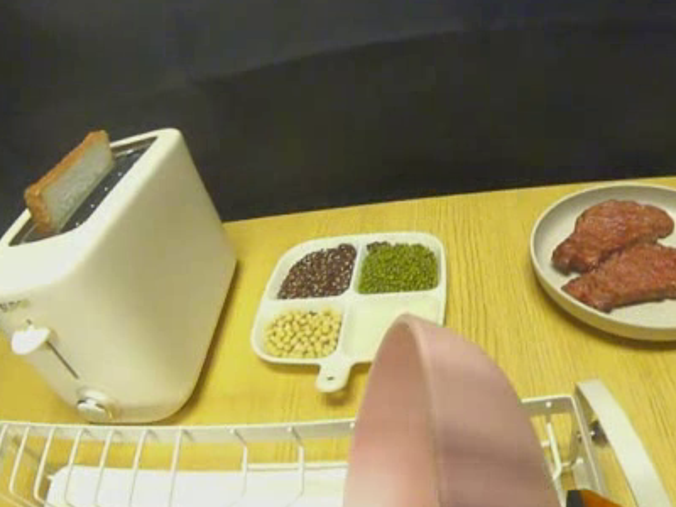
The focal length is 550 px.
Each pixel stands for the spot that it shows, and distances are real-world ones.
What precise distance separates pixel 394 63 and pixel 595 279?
346mm

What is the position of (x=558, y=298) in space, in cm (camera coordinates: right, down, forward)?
(16.4, 3.9, 39.1)

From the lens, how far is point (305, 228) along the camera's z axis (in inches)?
23.87

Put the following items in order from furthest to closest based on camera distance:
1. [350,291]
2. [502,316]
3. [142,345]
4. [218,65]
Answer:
[218,65]
[350,291]
[502,316]
[142,345]

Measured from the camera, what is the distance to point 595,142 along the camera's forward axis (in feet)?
1.943

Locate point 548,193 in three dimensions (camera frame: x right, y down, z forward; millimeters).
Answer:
(226, -78, 570)

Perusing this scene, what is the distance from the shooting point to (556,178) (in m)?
0.630

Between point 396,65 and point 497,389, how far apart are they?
1.736 ft

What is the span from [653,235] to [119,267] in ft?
1.448

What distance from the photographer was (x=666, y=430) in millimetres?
287

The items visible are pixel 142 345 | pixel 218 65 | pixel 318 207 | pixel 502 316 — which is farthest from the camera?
pixel 318 207

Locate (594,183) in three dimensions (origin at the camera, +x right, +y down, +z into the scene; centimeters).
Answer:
(30.9, -10.4, 62.4)

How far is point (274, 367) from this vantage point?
0.427m

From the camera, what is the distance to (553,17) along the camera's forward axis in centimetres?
51.4

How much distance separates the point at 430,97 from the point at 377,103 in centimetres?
5.9

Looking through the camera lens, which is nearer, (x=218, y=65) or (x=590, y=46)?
(x=590, y=46)

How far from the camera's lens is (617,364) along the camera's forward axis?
34.9 centimetres

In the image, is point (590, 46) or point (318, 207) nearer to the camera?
point (590, 46)

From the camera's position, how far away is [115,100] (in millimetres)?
612

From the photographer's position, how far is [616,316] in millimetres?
379

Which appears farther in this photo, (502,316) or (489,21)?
(489,21)

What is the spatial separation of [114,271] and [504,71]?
45.7cm

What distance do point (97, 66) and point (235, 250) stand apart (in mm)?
312
